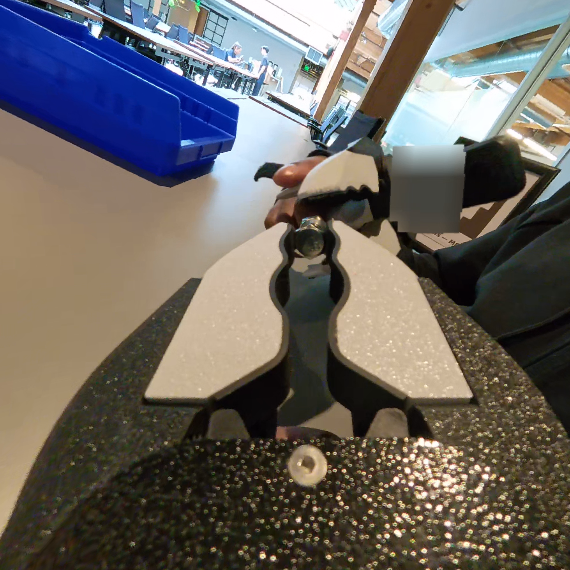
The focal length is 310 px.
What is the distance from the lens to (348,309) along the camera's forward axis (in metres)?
0.09

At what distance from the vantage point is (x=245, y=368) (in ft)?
0.24

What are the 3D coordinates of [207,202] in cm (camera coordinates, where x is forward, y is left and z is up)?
(40.9, 9.7, 11.2)

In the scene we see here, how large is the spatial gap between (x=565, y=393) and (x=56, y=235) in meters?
0.36

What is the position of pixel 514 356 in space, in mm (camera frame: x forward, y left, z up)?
(226, -172, -51)

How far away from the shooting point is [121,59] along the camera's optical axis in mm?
518

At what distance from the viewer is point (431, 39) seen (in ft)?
4.36

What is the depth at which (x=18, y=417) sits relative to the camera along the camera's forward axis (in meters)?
0.15

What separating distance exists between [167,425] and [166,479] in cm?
1.2

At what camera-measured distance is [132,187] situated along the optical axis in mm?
357

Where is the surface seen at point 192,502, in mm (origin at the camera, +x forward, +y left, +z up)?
(51, 13, -31)

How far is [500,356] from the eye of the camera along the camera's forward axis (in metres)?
0.07

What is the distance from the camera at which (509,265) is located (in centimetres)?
28.9

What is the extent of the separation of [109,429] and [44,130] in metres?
0.45

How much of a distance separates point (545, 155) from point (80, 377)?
4.43m

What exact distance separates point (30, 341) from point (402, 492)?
0.20 meters

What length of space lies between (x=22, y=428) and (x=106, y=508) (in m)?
0.13

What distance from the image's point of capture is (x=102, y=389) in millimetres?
71
